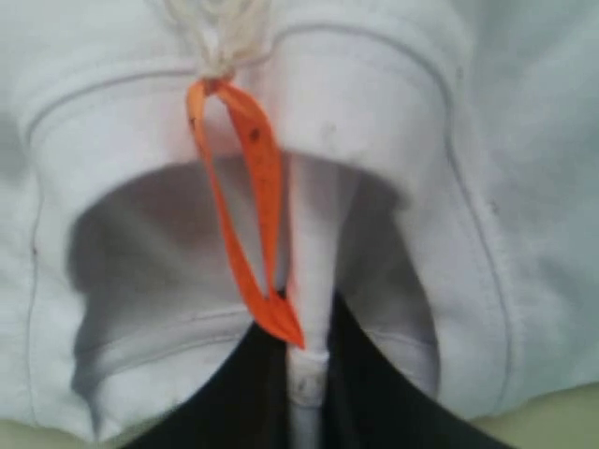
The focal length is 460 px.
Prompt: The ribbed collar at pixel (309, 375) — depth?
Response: 8.9 cm

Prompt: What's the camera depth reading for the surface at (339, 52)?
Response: 9.5 cm

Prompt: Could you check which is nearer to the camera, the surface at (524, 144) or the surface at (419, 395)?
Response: the surface at (419, 395)

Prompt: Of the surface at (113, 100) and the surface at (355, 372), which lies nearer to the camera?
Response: the surface at (355, 372)

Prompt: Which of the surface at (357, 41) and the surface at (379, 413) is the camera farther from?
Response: the surface at (357, 41)

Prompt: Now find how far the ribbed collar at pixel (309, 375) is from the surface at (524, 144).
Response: 7.3 cm

